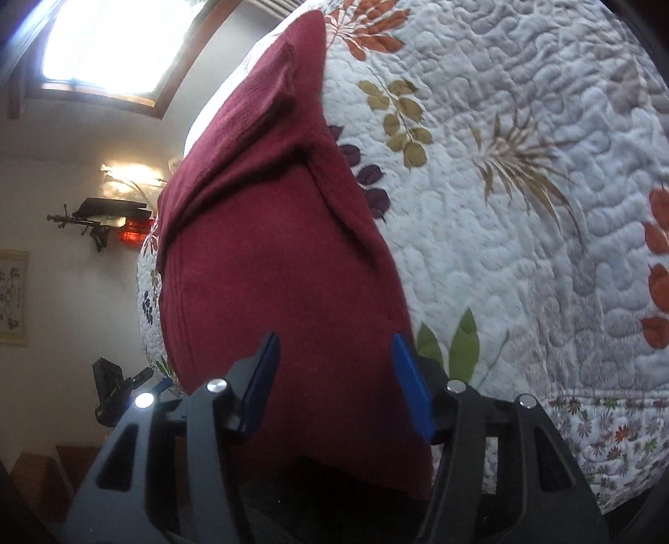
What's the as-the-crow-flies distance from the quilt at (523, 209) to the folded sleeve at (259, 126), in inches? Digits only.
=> 8
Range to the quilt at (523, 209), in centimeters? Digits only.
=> 15
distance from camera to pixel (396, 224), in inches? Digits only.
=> 7
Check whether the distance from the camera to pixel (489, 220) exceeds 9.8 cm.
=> yep
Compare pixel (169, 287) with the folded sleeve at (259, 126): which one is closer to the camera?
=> folded sleeve at (259, 126)
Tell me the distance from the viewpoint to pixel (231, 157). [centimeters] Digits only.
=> 19
